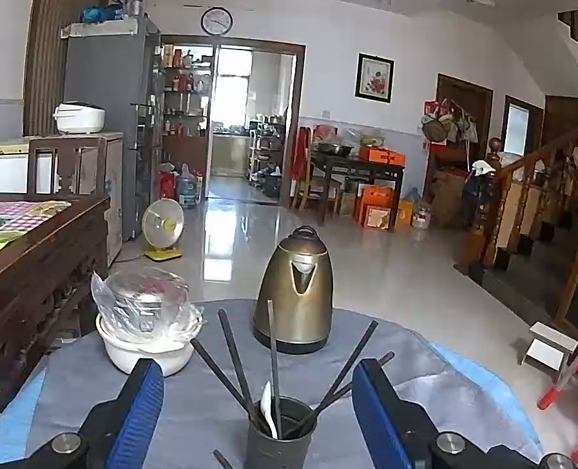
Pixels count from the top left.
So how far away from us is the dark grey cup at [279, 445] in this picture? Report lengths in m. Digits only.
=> 0.39
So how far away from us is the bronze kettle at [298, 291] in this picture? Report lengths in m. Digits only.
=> 0.70
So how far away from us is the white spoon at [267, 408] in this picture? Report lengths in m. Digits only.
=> 0.43
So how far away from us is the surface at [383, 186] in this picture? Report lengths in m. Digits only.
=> 4.39
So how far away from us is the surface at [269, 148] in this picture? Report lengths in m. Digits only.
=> 4.90
